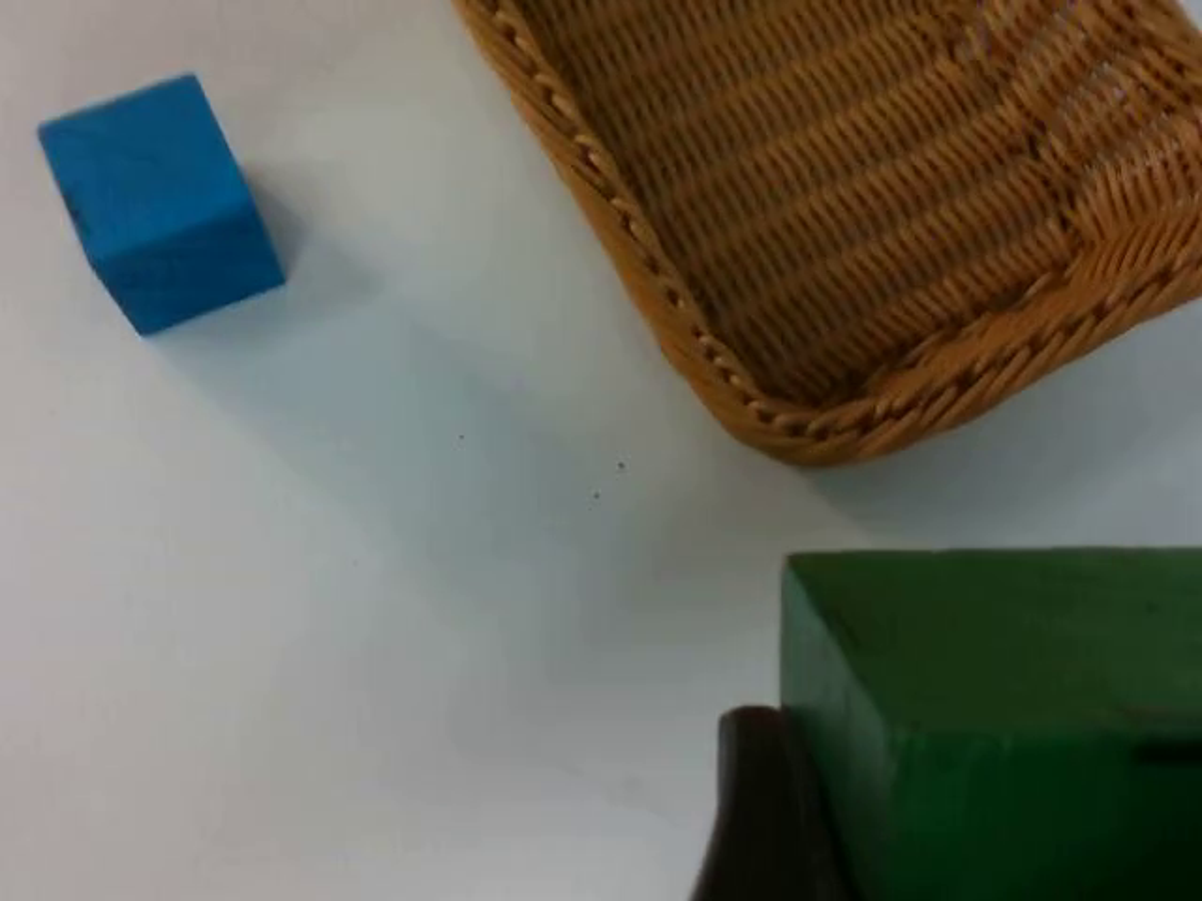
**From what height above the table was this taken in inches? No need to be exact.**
13

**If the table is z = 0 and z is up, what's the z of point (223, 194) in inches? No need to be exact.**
2

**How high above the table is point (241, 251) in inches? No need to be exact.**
1

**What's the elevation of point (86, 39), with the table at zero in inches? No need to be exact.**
0

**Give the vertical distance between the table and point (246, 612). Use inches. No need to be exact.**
0

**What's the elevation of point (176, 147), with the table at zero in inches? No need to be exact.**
2

